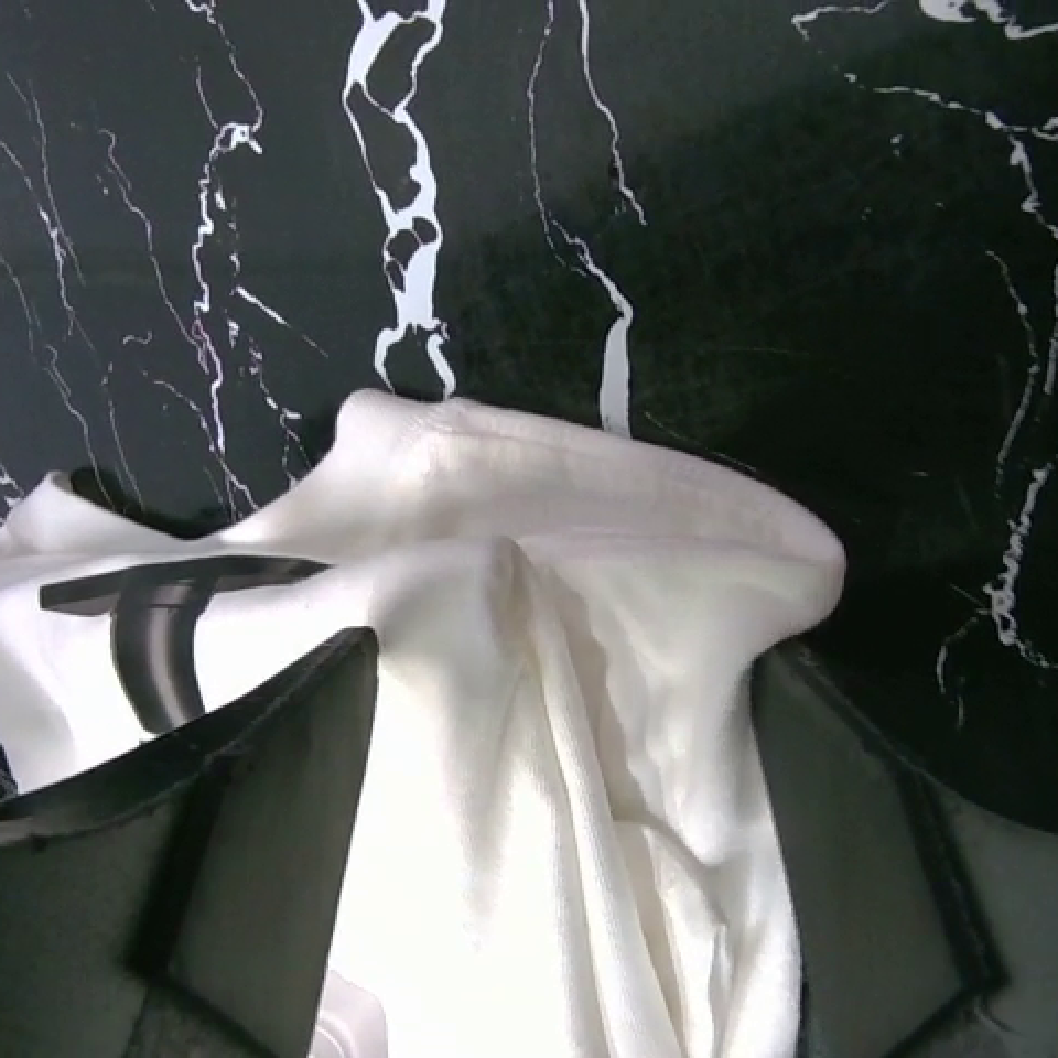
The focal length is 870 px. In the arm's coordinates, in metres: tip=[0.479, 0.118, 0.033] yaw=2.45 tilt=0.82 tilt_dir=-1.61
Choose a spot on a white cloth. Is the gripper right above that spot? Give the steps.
White cloth: at (565, 891)
Going straight down, the gripper lands at: (560, 650)
Gap right in the image ≈ 0.005 m
Gap up in the image ≈ -0.041 m
Image right, in the arm's axes = (cos(yaw), sin(yaw)) = (cos(2.45), sin(2.45)) = (-0.770, 0.638)
Image up, in the arm's axes = (-sin(yaw), cos(yaw)) = (-0.638, -0.770)
Move = gap right × image right + gap up × image up = 0.005 × (-0.770, 0.638) + (-0.041) × (-0.638, -0.770) = (0.022, 0.035) m
Target = tip + move = (0.479, 0.118) + (0.022, 0.035) = (0.501, 0.153) m
Length of the move = √(0.022² + 0.035²) = 0.041 m
Lined up (within 0.02 m)? 0.041 ≥ 0.02, so no
